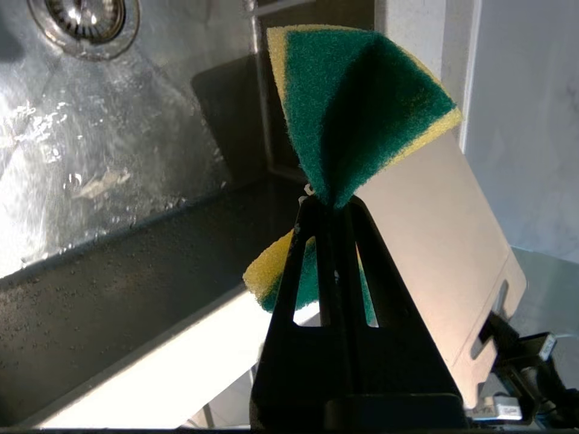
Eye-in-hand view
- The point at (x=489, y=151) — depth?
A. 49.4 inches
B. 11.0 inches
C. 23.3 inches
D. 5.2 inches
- C.
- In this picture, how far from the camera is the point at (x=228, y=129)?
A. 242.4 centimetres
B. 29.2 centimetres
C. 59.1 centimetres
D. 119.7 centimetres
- C.
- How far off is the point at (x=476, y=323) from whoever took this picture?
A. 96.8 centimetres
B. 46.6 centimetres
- B.
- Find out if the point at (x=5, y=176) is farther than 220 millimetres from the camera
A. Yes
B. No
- A.
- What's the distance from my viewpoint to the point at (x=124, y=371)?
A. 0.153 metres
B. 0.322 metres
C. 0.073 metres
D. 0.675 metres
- B.
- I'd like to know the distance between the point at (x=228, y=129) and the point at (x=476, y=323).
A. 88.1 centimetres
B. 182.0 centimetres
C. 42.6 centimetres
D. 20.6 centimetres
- C.
